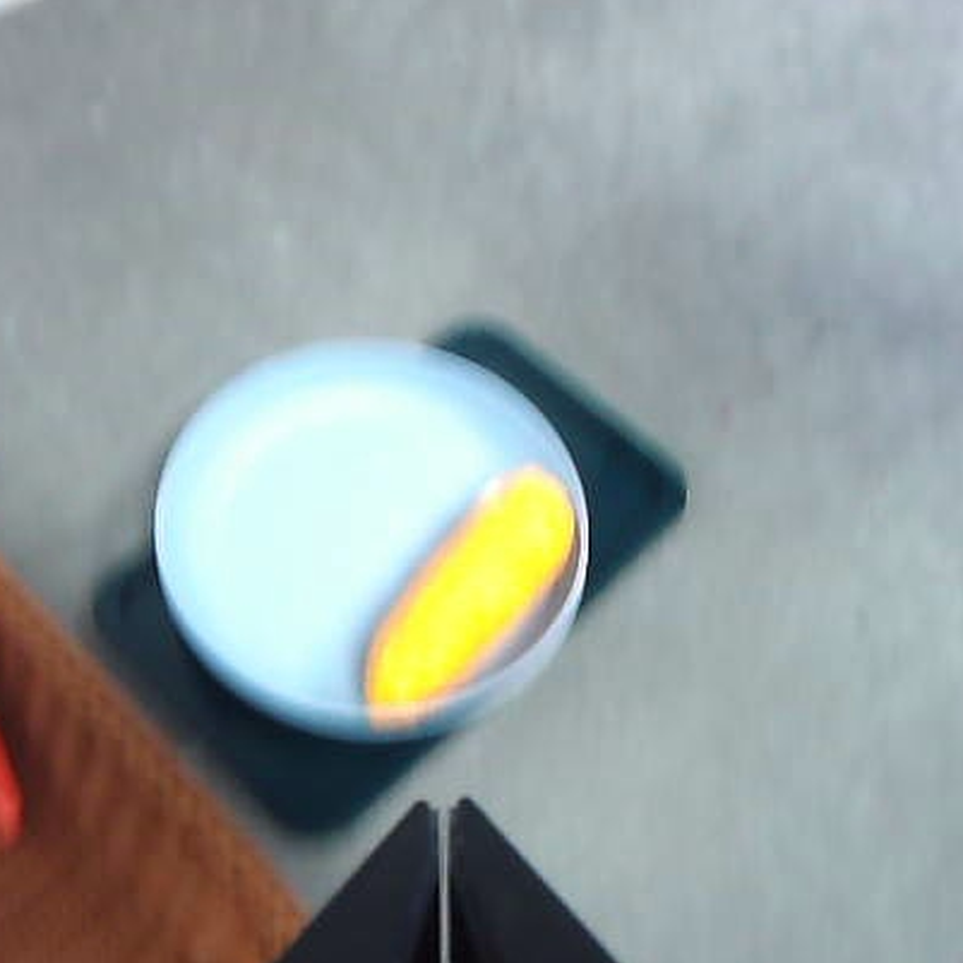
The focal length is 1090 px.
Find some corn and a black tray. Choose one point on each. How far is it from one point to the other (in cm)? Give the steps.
Corn: pixel (493, 567), depth ≈ 48.8 cm
Black tray: pixel (313, 781), depth ≈ 47.0 cm
Difference in the image plane ≈ 12.1 cm
Depth difference = 48.8 - 47.0 = 1.8 cm
Total distance = √(difference in the image plane² + depth difference²) = √(12.1² + 1.8²) = 12.2 cm
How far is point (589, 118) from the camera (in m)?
0.715
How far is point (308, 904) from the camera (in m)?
0.446
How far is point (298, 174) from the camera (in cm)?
66.7
